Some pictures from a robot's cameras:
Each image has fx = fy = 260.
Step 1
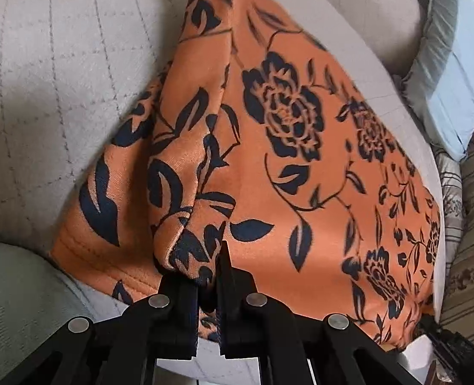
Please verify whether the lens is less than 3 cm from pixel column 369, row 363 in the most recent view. no
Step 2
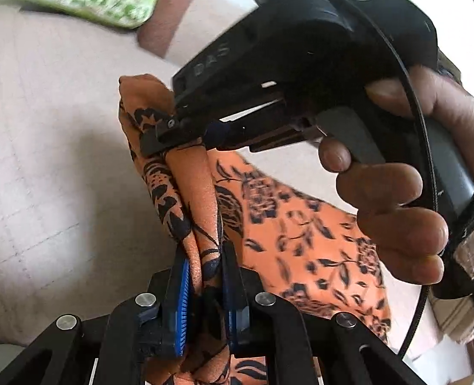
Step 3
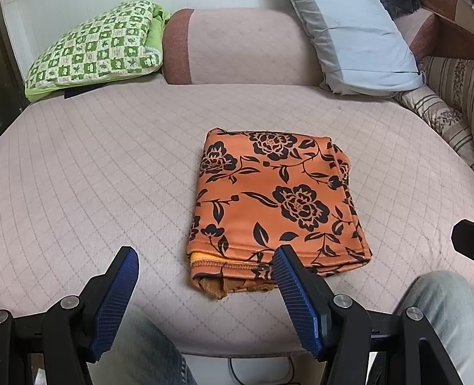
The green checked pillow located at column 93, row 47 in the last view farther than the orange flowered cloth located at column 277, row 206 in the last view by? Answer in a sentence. I'd say 29.8 cm.
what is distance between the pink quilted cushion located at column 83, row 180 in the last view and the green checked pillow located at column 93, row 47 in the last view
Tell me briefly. 51.5 cm or so.
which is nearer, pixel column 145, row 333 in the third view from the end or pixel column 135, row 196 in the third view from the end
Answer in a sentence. It's pixel column 145, row 333 in the third view from the end.
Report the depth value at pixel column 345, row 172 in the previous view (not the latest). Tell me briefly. Depth: 10.5 cm.
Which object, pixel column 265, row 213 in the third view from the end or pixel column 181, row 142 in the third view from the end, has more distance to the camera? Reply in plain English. pixel column 265, row 213 in the third view from the end
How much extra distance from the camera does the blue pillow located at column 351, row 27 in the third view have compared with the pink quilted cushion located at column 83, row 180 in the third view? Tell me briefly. 18.7 cm behind.
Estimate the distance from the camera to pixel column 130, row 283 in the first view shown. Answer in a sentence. Its depth is about 9.6 cm.
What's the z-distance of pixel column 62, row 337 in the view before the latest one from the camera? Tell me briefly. Approximately 5.0 cm.
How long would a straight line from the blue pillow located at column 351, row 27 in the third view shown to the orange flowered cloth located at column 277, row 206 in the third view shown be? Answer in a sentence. It's about 66.5 cm.
